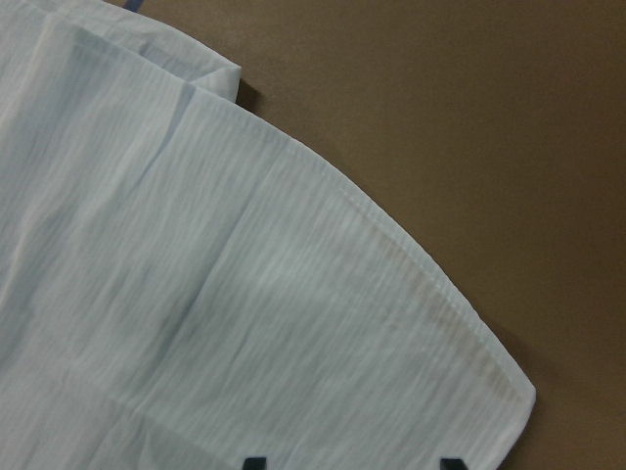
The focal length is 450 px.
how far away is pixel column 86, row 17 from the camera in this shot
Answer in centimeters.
26.7 cm
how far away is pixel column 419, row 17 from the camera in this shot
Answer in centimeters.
22.4 cm
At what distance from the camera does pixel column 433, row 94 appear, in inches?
8.6 in
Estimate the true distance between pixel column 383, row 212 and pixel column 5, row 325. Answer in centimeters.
21.8 cm
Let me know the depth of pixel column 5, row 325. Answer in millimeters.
252 mm
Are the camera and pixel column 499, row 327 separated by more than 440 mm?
no
